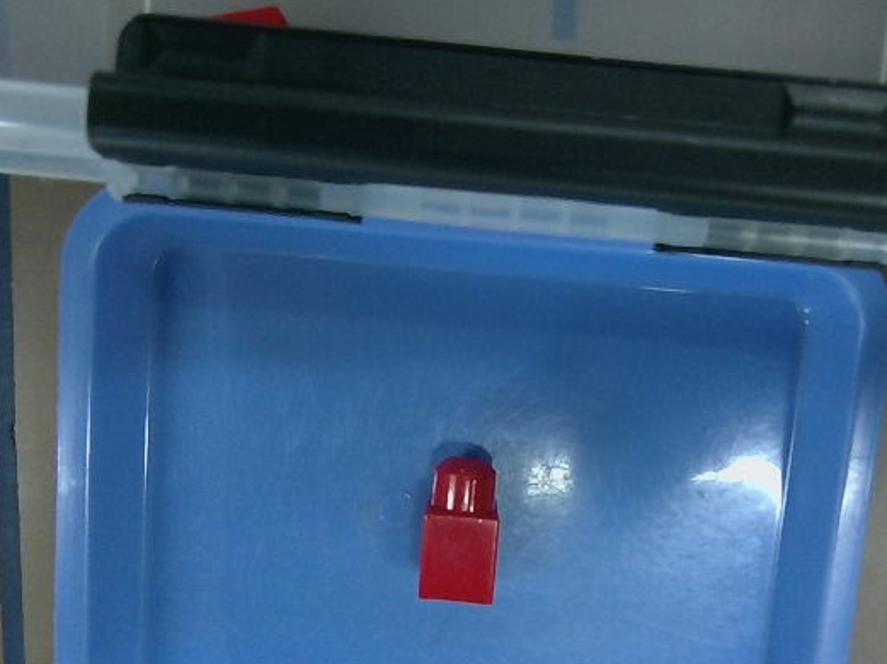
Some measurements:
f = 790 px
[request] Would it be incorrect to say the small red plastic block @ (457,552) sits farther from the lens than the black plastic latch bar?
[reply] no
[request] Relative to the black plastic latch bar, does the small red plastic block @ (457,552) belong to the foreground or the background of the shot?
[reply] the background
